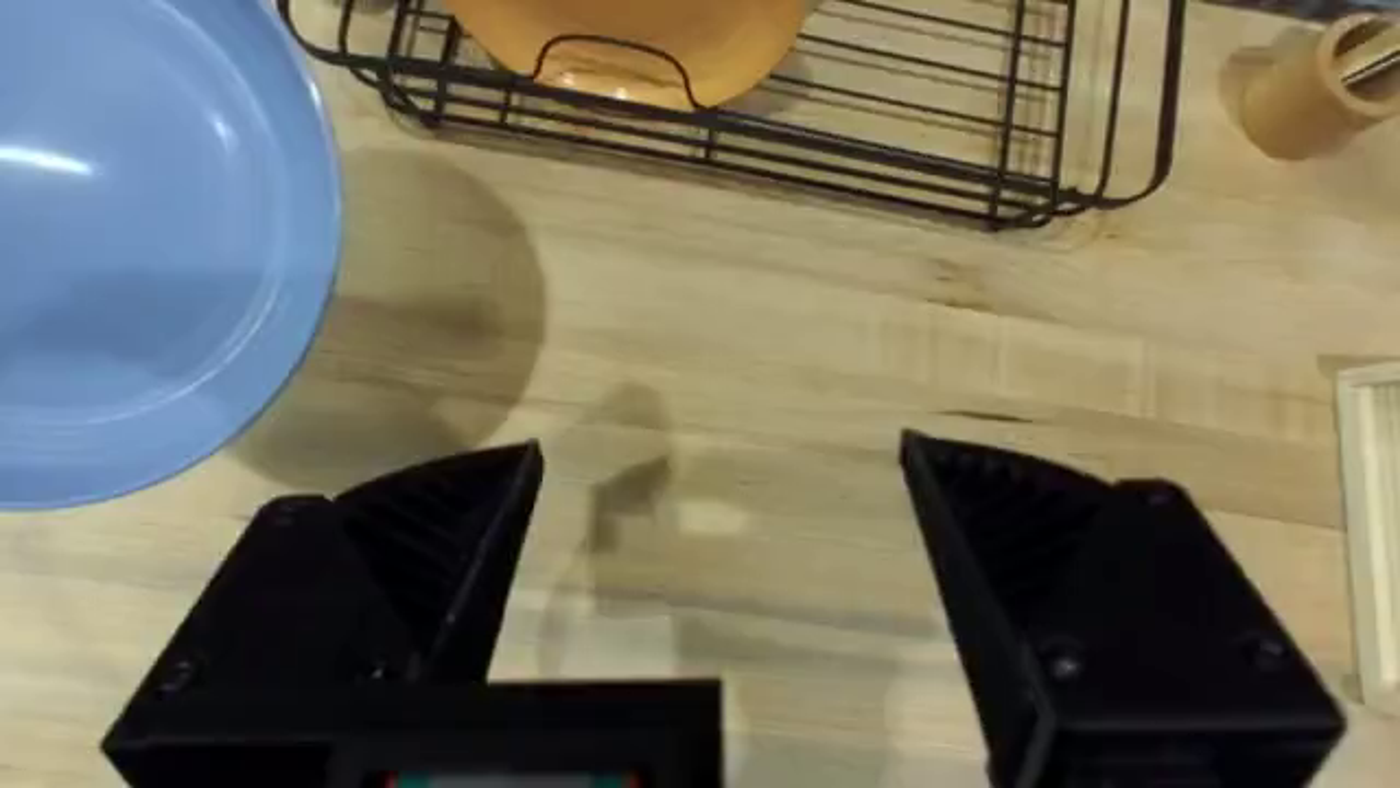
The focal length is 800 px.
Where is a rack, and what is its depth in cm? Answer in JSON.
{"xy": [950, 108], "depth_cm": 46.1}
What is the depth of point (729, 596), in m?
0.42
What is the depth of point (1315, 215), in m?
0.47
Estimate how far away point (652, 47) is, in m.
0.41
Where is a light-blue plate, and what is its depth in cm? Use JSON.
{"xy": [171, 171], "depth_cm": 23.9}
